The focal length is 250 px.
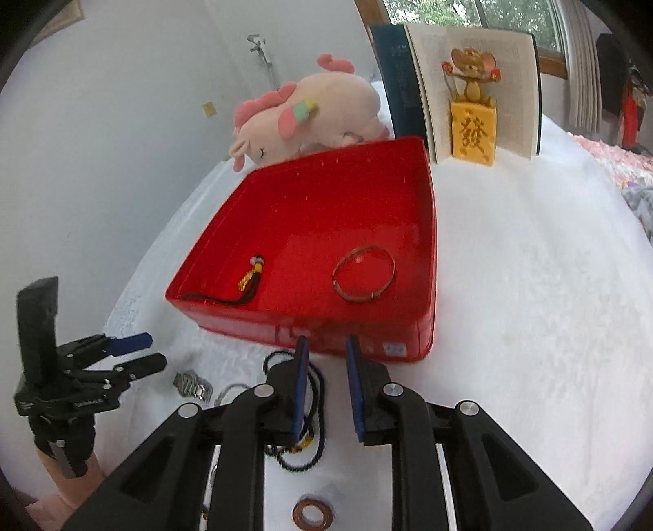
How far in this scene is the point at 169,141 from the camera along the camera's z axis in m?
1.004

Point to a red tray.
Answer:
(429, 245)

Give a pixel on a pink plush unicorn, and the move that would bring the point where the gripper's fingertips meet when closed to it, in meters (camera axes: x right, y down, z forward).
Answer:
[310,114], offset (-0.026, -0.309, 0.224)

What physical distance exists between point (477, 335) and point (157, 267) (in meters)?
0.534

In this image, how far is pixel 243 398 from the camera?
0.236 feet

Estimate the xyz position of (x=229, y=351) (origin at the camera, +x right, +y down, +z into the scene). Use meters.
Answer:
(-0.099, 0.074, 0.234)

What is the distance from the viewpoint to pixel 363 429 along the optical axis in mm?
66

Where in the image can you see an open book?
(516, 95)

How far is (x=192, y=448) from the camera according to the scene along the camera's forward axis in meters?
0.050

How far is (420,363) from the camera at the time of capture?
0.548 feet

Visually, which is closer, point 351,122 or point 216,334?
point 216,334

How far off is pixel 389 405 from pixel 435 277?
0.091 m

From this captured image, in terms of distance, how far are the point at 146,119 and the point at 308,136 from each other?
1129 mm

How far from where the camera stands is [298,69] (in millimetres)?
1290

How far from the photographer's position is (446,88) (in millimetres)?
242

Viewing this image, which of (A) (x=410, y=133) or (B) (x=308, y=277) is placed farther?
(A) (x=410, y=133)

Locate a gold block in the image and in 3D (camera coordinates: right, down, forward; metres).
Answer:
(474,135), at (0.206, -0.199, 0.261)

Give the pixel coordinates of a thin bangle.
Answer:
(335, 282)

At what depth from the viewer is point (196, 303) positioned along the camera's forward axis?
0.623ft

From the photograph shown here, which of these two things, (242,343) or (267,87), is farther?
(267,87)

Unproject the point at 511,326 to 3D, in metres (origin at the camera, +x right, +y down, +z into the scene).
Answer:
(0.144, 0.037, 0.152)

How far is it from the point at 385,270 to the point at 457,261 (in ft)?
0.228

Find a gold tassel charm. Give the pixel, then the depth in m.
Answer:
(248, 277), 0.287 m
